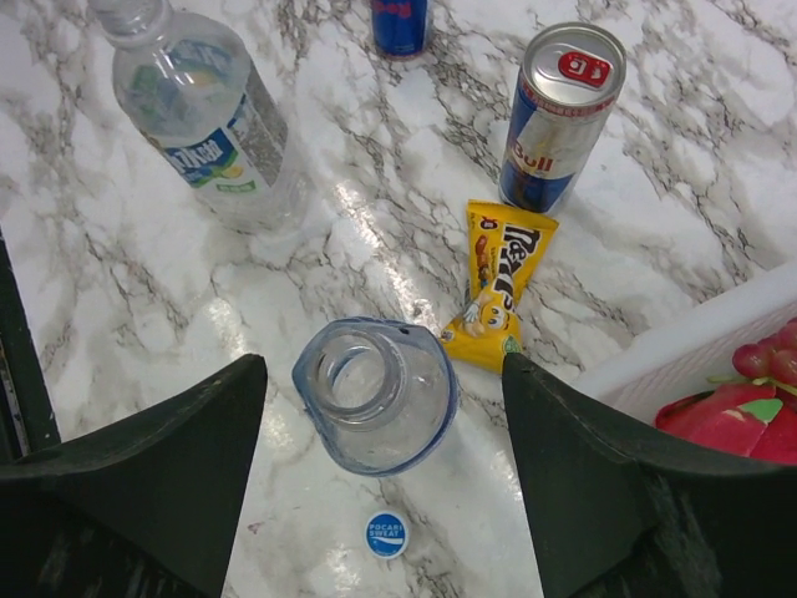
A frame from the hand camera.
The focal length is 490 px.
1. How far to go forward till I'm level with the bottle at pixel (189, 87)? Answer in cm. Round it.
15 centimetres forward.
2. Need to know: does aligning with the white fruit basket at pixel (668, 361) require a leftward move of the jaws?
no
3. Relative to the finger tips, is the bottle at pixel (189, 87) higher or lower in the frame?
In the frame, the bottle at pixel (189, 87) appears higher than the finger tips.
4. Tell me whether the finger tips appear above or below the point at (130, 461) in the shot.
In the shot, the finger tips are above the point at (130, 461).
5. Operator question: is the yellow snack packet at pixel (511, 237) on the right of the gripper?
yes
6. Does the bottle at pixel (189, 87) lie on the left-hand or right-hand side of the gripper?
Easy: left.
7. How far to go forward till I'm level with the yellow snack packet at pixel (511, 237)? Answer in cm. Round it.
17 centimetres in the pointing direction.
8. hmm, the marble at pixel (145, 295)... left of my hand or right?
Confirmed: left.
